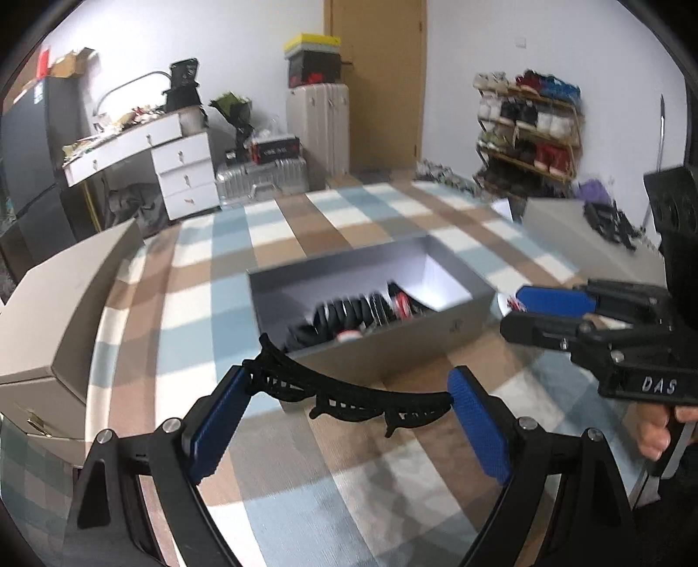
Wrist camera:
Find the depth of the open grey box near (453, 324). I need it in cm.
19.1
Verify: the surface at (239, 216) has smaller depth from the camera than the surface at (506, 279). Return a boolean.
false
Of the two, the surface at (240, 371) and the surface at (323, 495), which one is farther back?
surface at (323, 495)
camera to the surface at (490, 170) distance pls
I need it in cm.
142.5
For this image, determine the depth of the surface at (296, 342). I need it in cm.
17.3
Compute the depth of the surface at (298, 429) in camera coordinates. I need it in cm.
17.3
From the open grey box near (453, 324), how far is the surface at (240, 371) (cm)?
15.3
